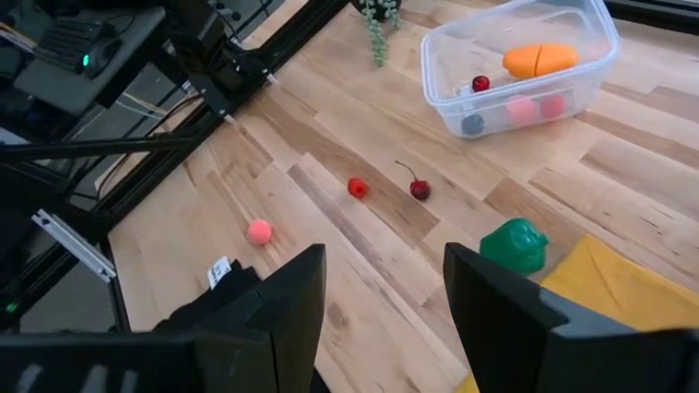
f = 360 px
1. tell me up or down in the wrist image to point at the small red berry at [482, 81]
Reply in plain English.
Nudge it up.
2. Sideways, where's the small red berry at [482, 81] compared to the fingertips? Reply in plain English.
13.9 cm right or so.
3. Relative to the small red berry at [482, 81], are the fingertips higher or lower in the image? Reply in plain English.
The fingertips are lower in the image.
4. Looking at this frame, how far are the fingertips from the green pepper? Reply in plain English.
roughly 23.2 cm
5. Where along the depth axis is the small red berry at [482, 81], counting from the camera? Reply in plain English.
The depth is 42.5 cm.
